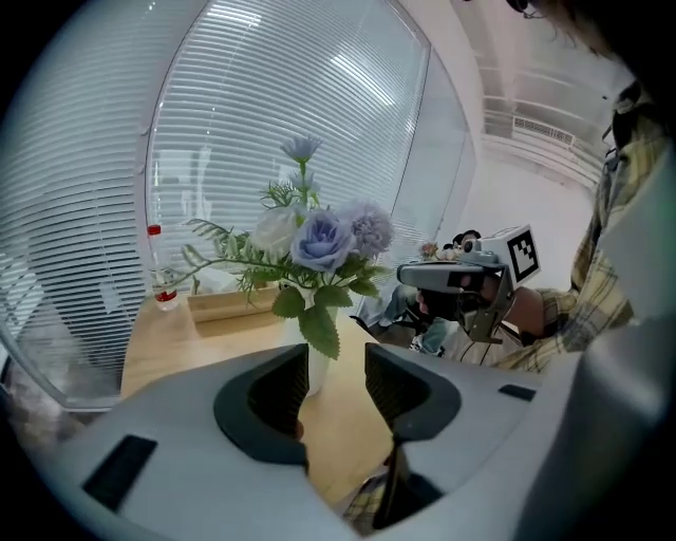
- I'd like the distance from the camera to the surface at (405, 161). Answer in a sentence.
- As far as I can tell, the surface at (405, 161) is 762mm from the camera.
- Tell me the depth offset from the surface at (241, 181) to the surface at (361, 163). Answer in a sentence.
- Along the optical axis, the surface at (361, 163) lies beyond the surface at (241, 181) by 221mm.
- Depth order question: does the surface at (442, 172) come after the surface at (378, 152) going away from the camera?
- Yes.
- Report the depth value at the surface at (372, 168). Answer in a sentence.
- In camera coordinates, the surface at (372, 168) has a depth of 660mm.
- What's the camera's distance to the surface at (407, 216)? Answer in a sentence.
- The surface at (407, 216) has a depth from the camera of 1021mm.
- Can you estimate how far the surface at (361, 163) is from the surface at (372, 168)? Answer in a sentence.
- The segment joining the surface at (372, 168) and the surface at (361, 163) has a length of 72mm.
